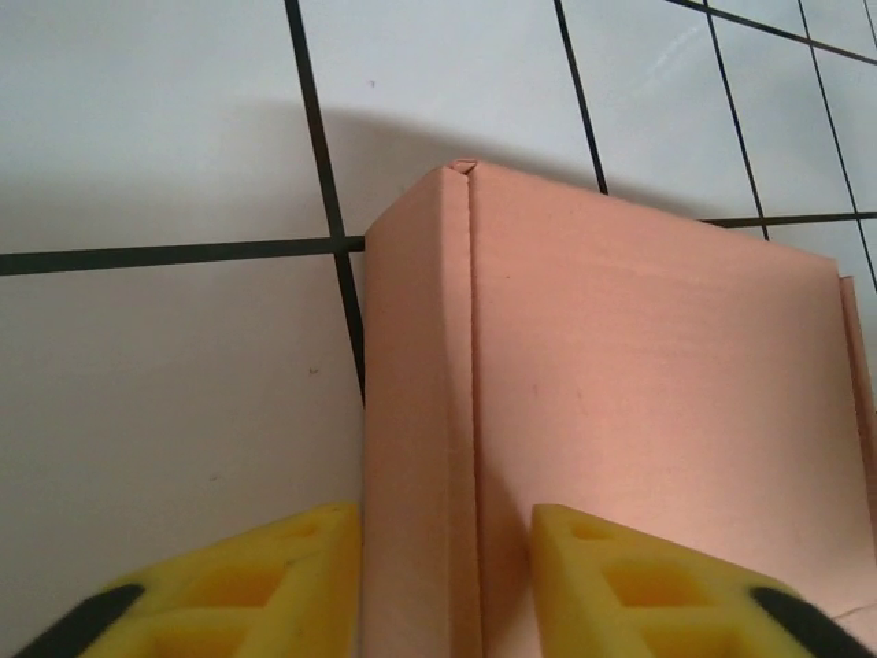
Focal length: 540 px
Input: Is the dark grid at (339, 246) left or right of the robot hand? Format: JSON
Output: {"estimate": "left"}
Input: Teleop question: on the wrist feed, do I drive up or down to aim at the dark grid at (339, 246)? Format: JSON
Output: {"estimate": "up"}
Input: Gripper needs to face the paper box at (652, 370). What's the shift across and up/down? Use inches. Format: JSON Count left and up as positive.
Output: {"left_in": -1.8, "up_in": 0.5}
Input: What's the distance from my viewpoint to the dark grid at (339, 246)? Use inches. Format: JSON
Output: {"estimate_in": 5.2}
